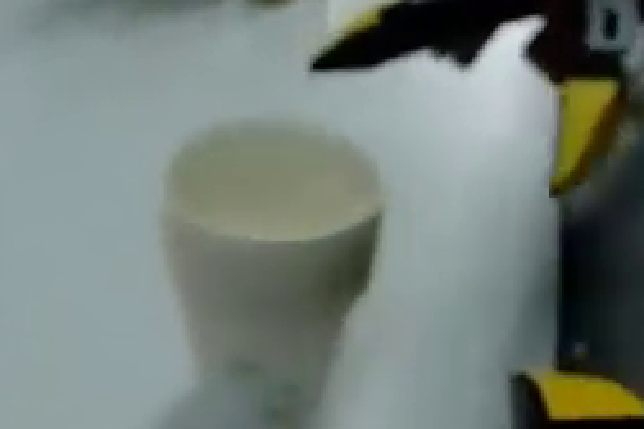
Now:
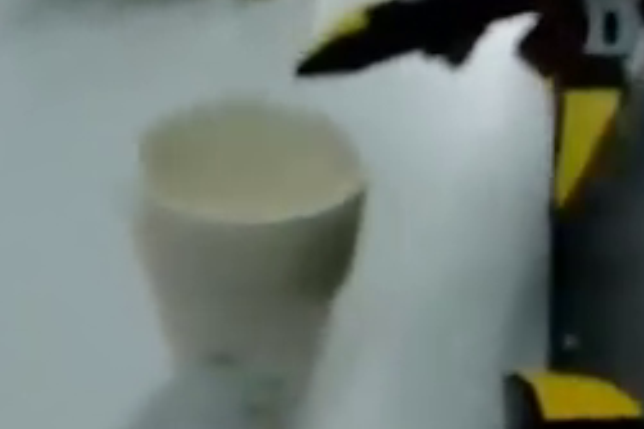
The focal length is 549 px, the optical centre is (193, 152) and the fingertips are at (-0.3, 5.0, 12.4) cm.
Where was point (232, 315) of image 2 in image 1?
[255, 327]
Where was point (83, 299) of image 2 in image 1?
[103, 308]
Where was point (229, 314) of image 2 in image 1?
[253, 326]
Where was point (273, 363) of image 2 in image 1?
[292, 370]
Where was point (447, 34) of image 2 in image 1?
[456, 33]
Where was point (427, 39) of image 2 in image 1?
[436, 38]
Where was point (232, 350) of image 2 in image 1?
[255, 359]
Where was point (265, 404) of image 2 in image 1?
[284, 408]
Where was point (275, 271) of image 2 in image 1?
[297, 285]
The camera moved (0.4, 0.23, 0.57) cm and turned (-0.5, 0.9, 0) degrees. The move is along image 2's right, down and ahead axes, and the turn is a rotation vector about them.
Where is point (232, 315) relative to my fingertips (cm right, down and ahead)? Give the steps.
Match in image 1: (255, 327)
Lens distortion: too large to triangulate
Depth ≈ 15.5 cm
Right of the camera = (x - centre x) · depth / focal length = (232 - 193) · 15.5 / 549 = 1.1 cm
Down from the camera = (y - centre y) · depth / focal length = (315 - 152) · 15.5 / 549 = 4.6 cm
Offset = (right, down, depth) - fingertips = (1.1, 4.6, 15.5) - (-0.3, 5.0, 12.4) = (1.4, -0.4, 3.1) cm
Between the fingers? no
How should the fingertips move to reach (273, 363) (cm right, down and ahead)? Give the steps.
Match in image 1: (292, 370)
Lens distortion: large, but it mostly cancels out here
Without the rotation = (292, 370) rotated by (0.5, -0.9, 0) degrees = (283, 364)
Disparity in x = 283 - 273 = 10 px
Pixels from centre = 283 - 193 = 90 px
Depth = (focal length · move right - pixels from centre · move ahead) / disparity = (549 · 0.4 - 90 · 0.57) / 10 = (219.6 - 51.3) / 10 = 168.3 / 10 = 16.8 cm
Right of the camera ≈ 2.6 cm
Down from the camera ≈ 6.9 cm
Offset = (right, down, depth) - fingertips = (2.6, 6.9, 16.8) - (-0.3, 5.0, 12.4) = (2.9, 1.9, 4.4) cm
Between the fingers? no
